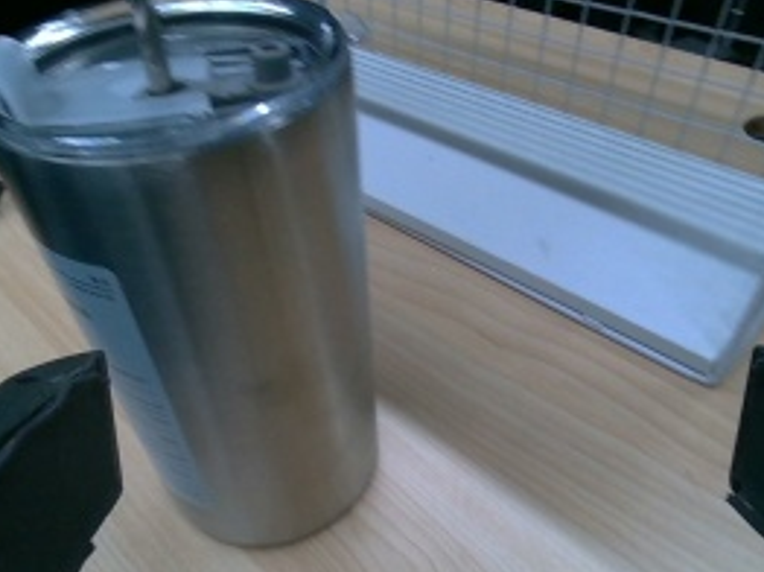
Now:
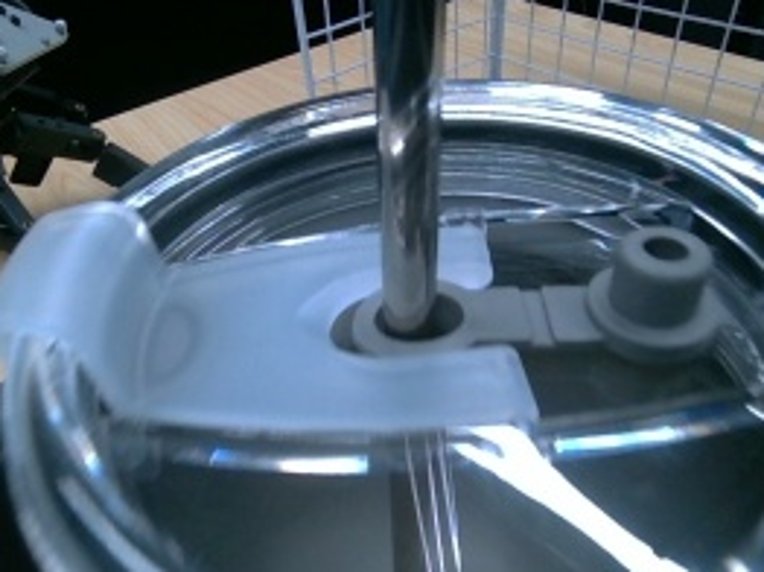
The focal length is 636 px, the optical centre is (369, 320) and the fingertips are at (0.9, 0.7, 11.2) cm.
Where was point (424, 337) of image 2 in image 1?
[170, 93]
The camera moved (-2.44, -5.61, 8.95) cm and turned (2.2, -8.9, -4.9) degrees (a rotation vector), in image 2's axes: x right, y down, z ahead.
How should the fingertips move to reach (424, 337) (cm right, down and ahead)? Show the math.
Same point in image 1: (170, 93)
Lens distortion: small
With the camera's turn undone = (170, 93) rotated by (-2.2, 8.9, 4.9) degrees = (294, 116)
Parallax in y = 116 - 337 = -221 px
Pixels from centre = 116 - 320 = -204 px
Depth = (focal length * move down - pixels from centre * move ahead) / parallax = (636 * (-5.61) - (-204) * 8.95) / (-221) = (-3567.96 - (-1825.8)) / (-221) = -1742.16 / (-221) = 7.9 cm
Right of the camera = (x - centre x) * depth / focal length = (424 - 369) * 7.9 / 636 = 0.7 cm
Down from the camera = (y - centre y) * depth / focal length = (337 - 320) * 7.9 / 636 = 0.2 cm
From the fingertips = (right, down, depth) - fingertips = (0.7, 0.2, 7.9) - (0.9, 0.7, 11.2) = (-0.2, -0.5, -3.3) cm
Would closing now pinch that exact spot? maybe
